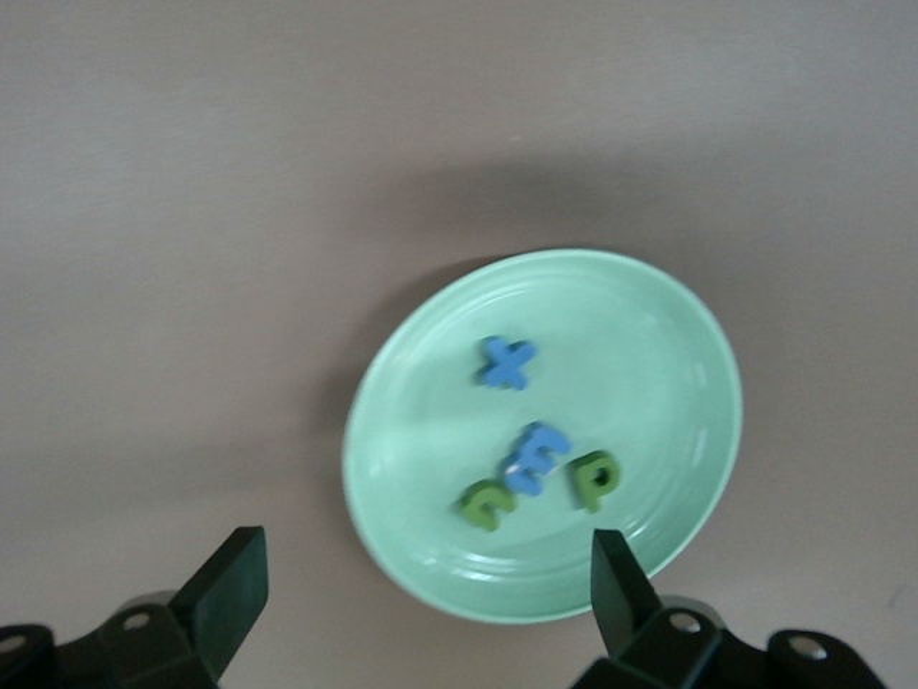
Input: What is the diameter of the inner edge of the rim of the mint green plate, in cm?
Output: ~19.2 cm.
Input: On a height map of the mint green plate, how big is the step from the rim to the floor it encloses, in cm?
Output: ~2.5 cm.
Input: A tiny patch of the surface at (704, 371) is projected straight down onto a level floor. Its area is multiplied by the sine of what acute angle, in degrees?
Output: ~34°.
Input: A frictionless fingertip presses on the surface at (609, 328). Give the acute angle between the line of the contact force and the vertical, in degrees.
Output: ~7°.
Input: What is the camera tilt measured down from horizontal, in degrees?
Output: ~71°.
